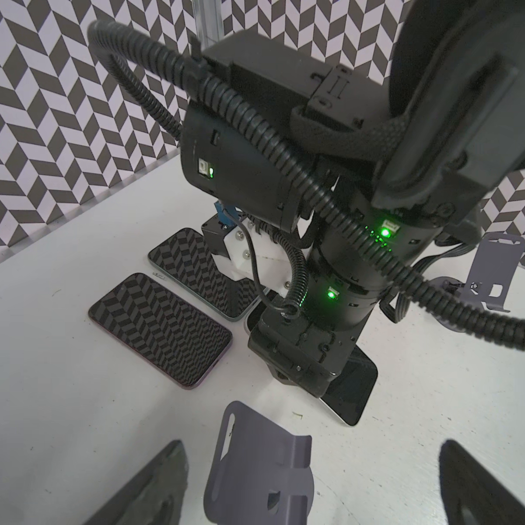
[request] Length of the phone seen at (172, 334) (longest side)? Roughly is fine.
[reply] 15 centimetres
